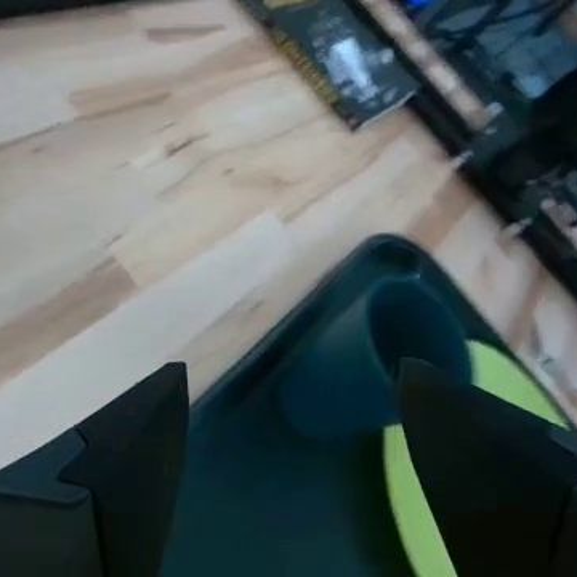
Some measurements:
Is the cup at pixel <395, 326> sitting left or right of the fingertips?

Hmm, right.

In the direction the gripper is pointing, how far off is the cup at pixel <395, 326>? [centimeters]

Around 20 centimeters forward.

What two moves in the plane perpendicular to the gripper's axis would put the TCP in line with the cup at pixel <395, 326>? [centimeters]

Move the gripper 8 centimeters right and 7 centimeters down.

